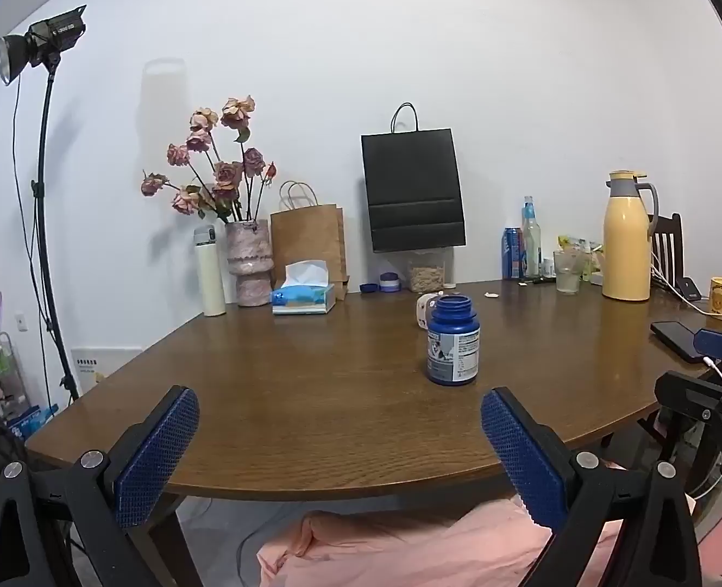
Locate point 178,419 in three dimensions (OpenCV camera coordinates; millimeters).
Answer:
(-55, 39, 87)

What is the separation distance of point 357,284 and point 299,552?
78.8cm

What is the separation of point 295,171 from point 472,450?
0.89 metres

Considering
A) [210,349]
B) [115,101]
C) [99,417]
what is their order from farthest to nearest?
[115,101] → [210,349] → [99,417]

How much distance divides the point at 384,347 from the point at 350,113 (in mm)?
739

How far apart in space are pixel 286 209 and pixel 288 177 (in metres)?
0.10

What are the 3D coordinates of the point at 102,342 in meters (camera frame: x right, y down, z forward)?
(-0.988, 0.194, 0.999)

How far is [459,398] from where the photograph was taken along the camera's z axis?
0.35m

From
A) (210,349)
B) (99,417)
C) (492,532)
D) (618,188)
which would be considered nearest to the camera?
(492,532)

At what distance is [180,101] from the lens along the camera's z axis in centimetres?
86.5

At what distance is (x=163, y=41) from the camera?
802 millimetres

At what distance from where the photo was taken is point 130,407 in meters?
0.34

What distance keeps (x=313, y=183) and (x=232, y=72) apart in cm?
48.8

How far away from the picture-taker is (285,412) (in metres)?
0.34

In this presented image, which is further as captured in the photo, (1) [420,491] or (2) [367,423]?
(2) [367,423]

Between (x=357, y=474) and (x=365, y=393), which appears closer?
(x=357, y=474)

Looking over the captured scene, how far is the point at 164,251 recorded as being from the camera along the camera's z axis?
3.143ft

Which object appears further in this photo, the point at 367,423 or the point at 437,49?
the point at 437,49

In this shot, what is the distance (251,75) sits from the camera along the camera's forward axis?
86.9 cm

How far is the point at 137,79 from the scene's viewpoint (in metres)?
0.82

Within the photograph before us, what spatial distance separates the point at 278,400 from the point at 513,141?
1048mm

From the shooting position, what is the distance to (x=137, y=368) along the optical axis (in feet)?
1.53

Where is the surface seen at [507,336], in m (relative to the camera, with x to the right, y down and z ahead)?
(0.245, 0.072, 0.521)
